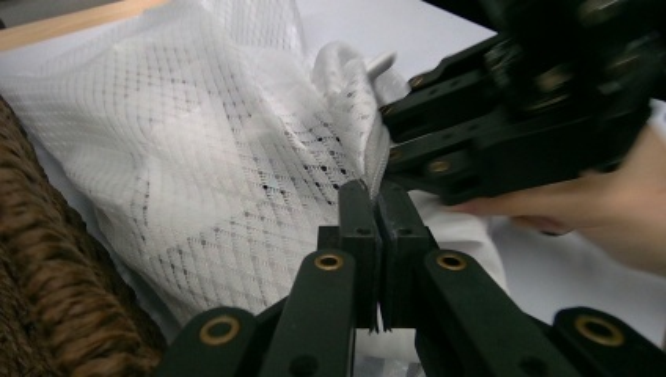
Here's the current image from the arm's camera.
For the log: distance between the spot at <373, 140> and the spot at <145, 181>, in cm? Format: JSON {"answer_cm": 11.7}
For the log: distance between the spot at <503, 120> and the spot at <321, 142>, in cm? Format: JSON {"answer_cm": 7.6}
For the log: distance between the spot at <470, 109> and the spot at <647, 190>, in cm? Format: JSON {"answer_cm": 7.4}
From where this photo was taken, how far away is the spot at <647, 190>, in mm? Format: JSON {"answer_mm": 131}
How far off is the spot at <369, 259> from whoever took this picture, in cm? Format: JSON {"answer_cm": 7.8}
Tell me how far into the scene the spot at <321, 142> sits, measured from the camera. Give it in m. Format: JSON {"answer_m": 0.158}
